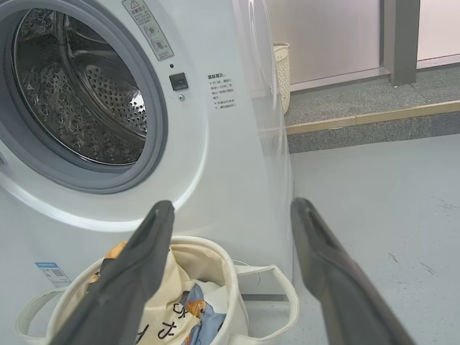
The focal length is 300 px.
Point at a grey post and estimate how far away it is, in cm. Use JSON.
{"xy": [399, 9], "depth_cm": 105.4}
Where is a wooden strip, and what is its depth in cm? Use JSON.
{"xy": [451, 107], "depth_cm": 96.7}
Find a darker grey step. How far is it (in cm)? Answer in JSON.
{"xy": [451, 81], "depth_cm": 108.7}
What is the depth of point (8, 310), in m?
0.78
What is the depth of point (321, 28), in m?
1.26
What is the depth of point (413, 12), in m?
1.05
